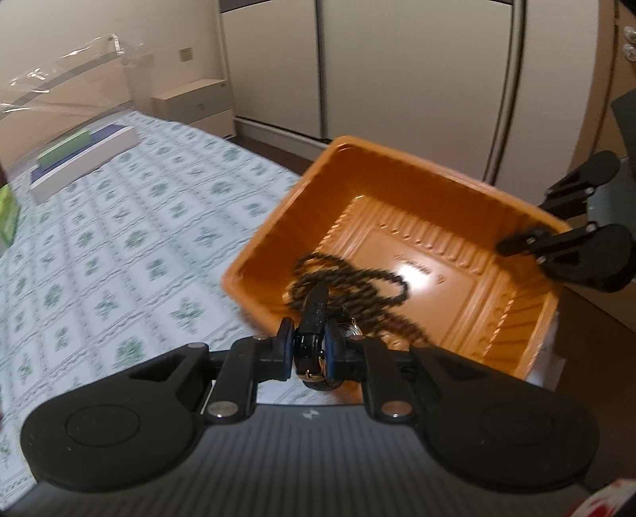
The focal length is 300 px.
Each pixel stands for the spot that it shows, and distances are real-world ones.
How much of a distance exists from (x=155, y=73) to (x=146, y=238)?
1.686 m

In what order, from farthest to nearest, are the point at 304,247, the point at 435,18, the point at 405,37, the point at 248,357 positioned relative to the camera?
the point at 405,37 → the point at 435,18 → the point at 304,247 → the point at 248,357

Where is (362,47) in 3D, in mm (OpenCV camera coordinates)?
(223, -885, 1052)

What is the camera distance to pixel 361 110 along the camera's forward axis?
4.156 ft

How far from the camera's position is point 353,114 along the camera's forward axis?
1.313m

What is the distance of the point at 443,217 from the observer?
0.289 metres

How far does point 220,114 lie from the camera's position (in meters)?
1.634

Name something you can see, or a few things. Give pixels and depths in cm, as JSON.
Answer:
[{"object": "black leather-strap wristwatch", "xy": [314, 338], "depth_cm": 12.9}]

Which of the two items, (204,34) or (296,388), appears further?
(204,34)

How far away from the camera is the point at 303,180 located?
1.012 feet

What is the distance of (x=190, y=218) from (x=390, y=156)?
0.318 metres

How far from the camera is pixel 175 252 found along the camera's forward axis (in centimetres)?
38.7

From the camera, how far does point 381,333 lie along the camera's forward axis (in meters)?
0.269

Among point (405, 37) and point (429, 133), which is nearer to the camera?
point (405, 37)

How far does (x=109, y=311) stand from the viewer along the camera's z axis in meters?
0.314

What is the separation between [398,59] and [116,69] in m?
1.521

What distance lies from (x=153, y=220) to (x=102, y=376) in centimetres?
28.1

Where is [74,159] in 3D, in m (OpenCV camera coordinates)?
(-0.658, -0.258, 0.598)
